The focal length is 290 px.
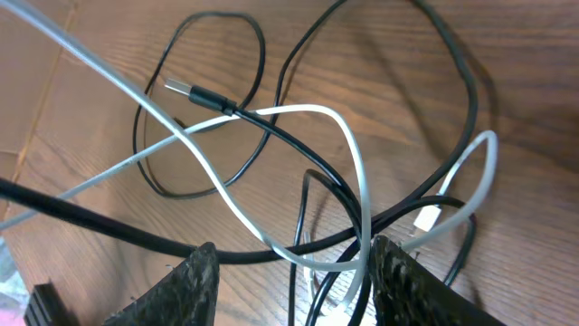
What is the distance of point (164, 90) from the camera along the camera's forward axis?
1.351 ft

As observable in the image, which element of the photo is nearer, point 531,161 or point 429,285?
point 429,285

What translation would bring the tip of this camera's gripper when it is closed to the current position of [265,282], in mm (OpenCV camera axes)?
(-19, 72, 165)

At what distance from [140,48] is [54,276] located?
1.358ft

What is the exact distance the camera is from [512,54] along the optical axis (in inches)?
7.36

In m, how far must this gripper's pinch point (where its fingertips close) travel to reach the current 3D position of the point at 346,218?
0.143

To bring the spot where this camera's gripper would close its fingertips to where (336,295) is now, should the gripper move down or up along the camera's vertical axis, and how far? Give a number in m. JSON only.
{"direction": "down", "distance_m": 0.067}

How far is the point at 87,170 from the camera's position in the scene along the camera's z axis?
502mm

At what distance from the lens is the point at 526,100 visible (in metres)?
0.178

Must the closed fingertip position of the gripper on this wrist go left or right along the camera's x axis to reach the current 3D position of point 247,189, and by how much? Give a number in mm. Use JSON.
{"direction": "left", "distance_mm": 39}

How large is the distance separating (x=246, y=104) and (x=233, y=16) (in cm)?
12.4

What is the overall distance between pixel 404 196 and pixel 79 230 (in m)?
0.511

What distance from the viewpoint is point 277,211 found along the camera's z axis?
26.7cm

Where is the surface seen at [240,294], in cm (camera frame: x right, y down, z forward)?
(-4.3, 12.4, 27.2)

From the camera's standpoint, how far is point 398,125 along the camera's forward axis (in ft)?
0.721

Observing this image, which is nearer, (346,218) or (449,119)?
(449,119)

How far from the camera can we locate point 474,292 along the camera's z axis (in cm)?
17.6

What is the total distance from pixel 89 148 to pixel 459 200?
56.6 cm

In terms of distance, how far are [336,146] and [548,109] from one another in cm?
13.7

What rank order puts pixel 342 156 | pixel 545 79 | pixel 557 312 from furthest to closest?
pixel 342 156
pixel 545 79
pixel 557 312

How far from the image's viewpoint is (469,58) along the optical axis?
201 millimetres

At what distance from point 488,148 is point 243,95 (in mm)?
229

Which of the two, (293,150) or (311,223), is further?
(293,150)

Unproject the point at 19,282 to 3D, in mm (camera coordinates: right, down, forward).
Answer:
(-530, 240, 577)

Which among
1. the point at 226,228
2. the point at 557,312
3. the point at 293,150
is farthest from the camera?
the point at 226,228

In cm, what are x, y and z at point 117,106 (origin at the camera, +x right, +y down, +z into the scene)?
(-28.1, -9.2, 48.3)

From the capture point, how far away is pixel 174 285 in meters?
0.069
